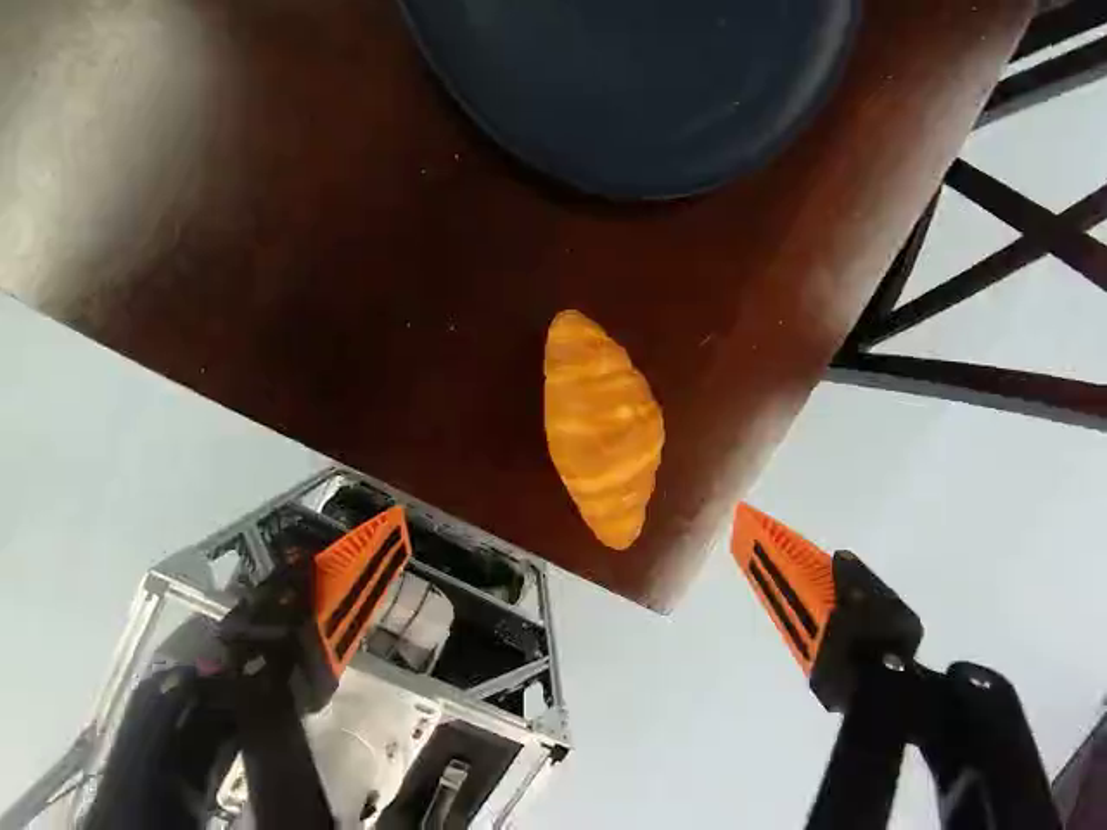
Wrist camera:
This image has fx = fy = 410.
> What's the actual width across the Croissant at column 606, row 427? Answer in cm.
6.6 cm
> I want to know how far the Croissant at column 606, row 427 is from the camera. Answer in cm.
22.1 cm
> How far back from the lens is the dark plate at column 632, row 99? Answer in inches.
9.0 in
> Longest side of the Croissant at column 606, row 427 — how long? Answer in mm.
131 mm
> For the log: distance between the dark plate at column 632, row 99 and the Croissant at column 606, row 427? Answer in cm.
18.6 cm
